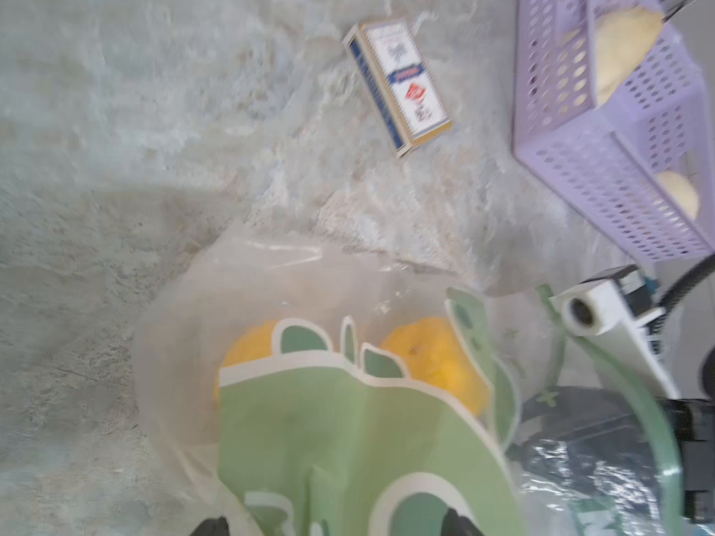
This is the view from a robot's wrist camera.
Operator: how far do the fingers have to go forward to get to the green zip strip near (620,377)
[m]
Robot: About 0.128 m
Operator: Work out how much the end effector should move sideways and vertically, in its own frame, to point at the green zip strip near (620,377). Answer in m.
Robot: Right by 0.176 m; down by 0.048 m
